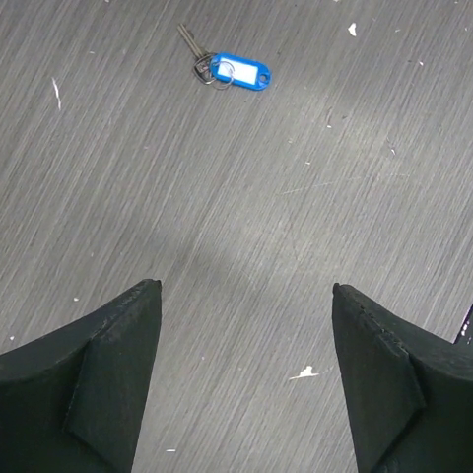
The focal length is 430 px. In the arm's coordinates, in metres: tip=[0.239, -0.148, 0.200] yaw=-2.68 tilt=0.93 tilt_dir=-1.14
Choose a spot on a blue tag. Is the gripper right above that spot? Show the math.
Blue tag: pixel (238, 71)
Spot straight below the gripper: (238, 275)
Offset right in the image ≈ 0.000 m
Offset up in the image ≈ 0.159 m
Image right, in the arm's axes = (cos(yaw), sin(yaw)) = (cos(-2.68), sin(-2.68)) = (-0.895, -0.445)
Image up, in the arm's axes = (-sin(yaw), cos(yaw)) = (0.445, -0.895)
Move = offset right × image right + offset up × image up = 0.000 × (-0.895, -0.445) + 0.159 × (0.445, -0.895) = (0.071, -0.142) m
Goal = tip + move = (0.239, -0.148) + (0.071, -0.142) = (0.310, -0.290) m
Distance to move = √(0.071² + (-0.142)²) = 0.159 m
Lined up (within 0.02 m)? 0.159 ≥ 0.02, so no
